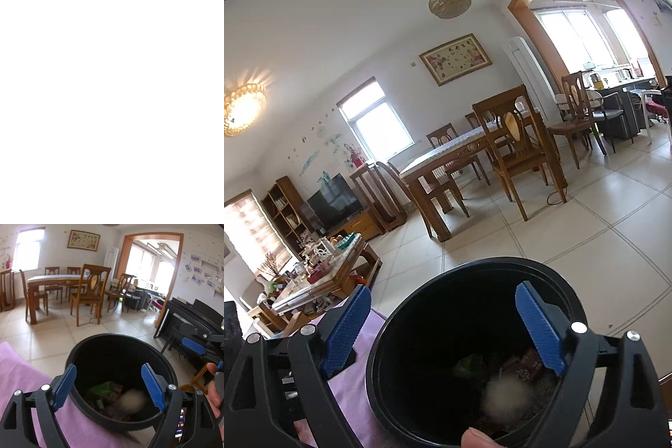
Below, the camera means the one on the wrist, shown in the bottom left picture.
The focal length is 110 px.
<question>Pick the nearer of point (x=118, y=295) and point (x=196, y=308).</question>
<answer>When point (x=118, y=295) and point (x=196, y=308) are compared by distance to the camera, the closer is point (x=196, y=308).</answer>
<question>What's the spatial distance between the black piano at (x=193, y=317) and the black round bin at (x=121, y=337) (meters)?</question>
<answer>Going straight from the black piano at (x=193, y=317) to the black round bin at (x=121, y=337) covers 1.43 metres.</answer>
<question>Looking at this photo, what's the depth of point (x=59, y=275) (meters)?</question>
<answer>Point (x=59, y=275) has a depth from the camera of 1.59 metres.</answer>
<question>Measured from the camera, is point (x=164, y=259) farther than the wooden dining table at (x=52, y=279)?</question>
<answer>Yep.</answer>
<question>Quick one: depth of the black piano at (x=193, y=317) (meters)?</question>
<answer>The estimated depth of the black piano at (x=193, y=317) from the camera is 1.16 metres.</answer>
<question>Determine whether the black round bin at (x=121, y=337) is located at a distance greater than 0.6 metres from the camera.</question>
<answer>Nope.</answer>
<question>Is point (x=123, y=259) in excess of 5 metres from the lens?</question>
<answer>Nope.</answer>
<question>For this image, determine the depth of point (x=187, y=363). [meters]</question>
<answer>The camera sees point (x=187, y=363) at a depth of 1.56 metres.</answer>
